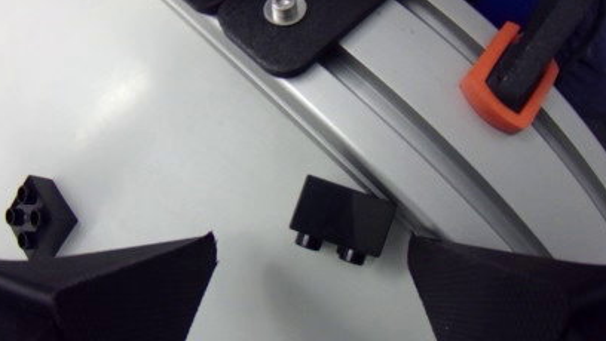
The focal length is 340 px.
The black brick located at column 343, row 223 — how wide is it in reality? My estimate is 1.9 centimeters.
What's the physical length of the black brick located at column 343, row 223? About 3.2 centimeters, I think.
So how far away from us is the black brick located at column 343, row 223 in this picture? It's roughly 11.0 centimeters from the lens.
